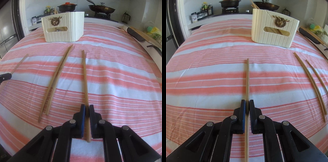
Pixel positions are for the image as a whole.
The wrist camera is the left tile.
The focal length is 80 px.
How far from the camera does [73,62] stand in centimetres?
19.5

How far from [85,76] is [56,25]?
0.761 ft

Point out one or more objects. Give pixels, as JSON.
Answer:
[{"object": "orange-red lid", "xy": [67, 3]}]

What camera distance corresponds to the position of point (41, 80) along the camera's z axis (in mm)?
159

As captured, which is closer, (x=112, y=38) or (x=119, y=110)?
(x=119, y=110)

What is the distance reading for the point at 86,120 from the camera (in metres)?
0.11

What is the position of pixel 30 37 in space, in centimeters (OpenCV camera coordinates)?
(-36.0, -31.5, 38.9)

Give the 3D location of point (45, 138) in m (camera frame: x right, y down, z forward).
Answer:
(-0.033, 0.050, 0.047)

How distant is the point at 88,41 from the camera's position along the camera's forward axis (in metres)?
0.27

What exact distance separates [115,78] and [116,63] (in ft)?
0.19

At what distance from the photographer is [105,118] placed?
0.11 meters

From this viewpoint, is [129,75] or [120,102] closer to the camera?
[120,102]

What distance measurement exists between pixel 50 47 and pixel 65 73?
0.15 metres

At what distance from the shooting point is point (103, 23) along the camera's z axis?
0.54 m

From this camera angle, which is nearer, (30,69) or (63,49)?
(30,69)

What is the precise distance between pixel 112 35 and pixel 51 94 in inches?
16.61

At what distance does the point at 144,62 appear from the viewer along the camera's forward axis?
0.21m

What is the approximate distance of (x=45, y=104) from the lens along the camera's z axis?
0.414ft
